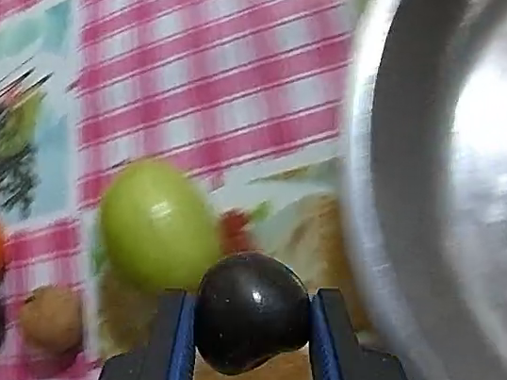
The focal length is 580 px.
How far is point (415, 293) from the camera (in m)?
0.148
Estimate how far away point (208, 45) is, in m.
0.233
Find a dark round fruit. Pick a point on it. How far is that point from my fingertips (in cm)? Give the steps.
Where the fingertips would meet: pixel (250, 317), depth ~ 12.9 cm
Dark round fruit: pixel (250, 303), depth ~ 11.3 cm
Ahead = object depth - fingertip depth = 11.3 - 12.9 = -1.6 cm
Right of the fingertips ~ 0.0 cm
Down from the fingertips ~ -0.8 cm
Distance = sqrt(ahead**2 + right**2 + down**2) = sqrt((-1.6)**2 + 0.0**2 + (-0.8)**2) = 1.8 cm
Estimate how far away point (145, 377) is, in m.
0.085
